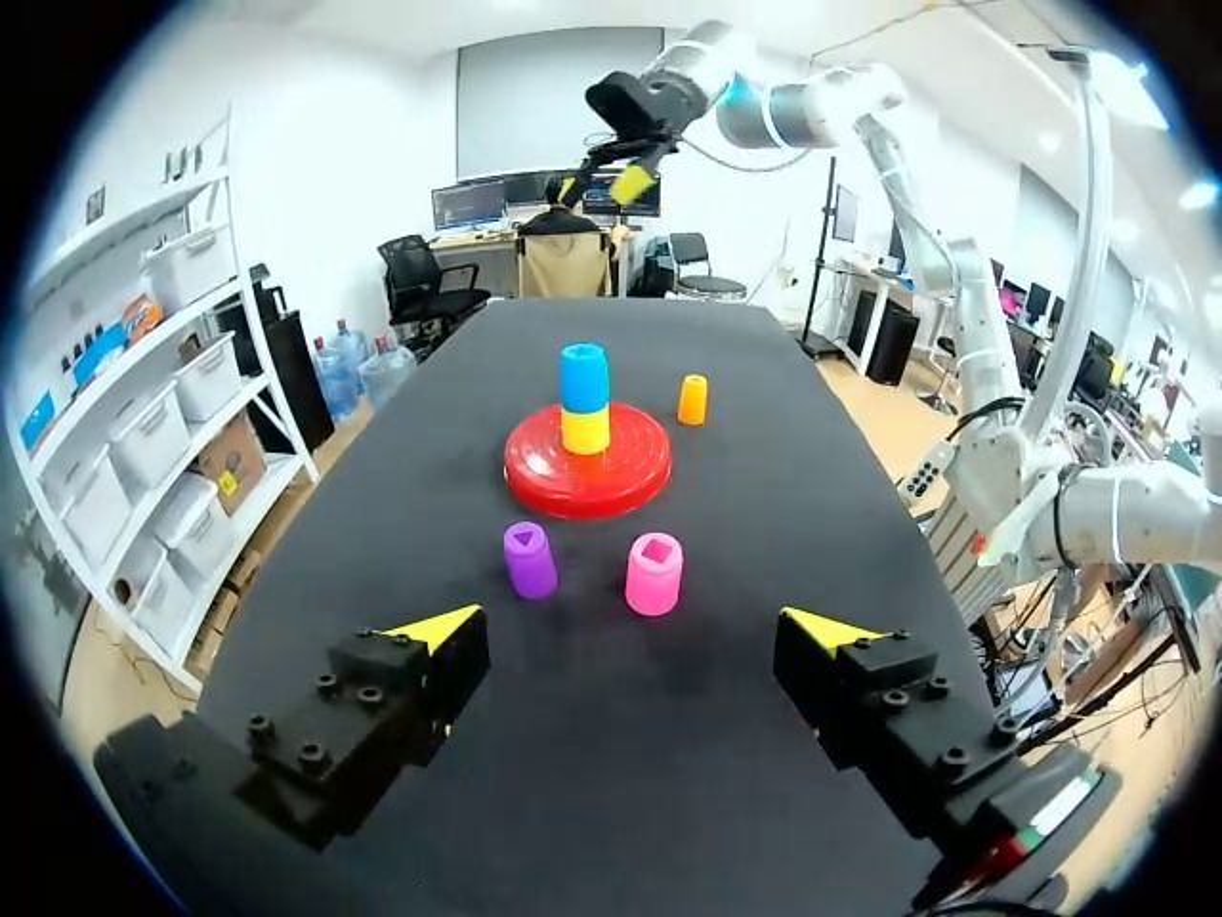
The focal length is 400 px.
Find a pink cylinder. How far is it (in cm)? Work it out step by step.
Location: (653, 575)
Edges: (627, 575), (682, 575)
Size in pixels = 682 - 627 = 55 px
Real size ≈ 3.8 cm
Depth = focal length × real size / size in pixels = 400 × 3.8 / 55 = 27.6 cm
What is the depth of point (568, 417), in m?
0.375
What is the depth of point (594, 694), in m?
0.233
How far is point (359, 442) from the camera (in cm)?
44.2
